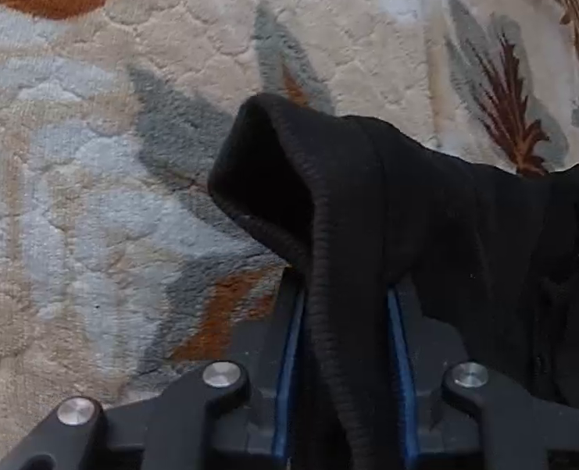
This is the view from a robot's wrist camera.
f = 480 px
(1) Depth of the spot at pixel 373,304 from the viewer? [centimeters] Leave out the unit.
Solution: 10.8
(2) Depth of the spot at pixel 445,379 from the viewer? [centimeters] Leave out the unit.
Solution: 8.0
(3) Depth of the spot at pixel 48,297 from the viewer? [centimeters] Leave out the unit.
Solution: 13.4
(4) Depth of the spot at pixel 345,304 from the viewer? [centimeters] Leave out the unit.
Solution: 10.2
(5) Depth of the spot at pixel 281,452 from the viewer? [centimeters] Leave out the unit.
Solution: 7.3
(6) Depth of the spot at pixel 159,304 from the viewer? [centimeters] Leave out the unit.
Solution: 15.1
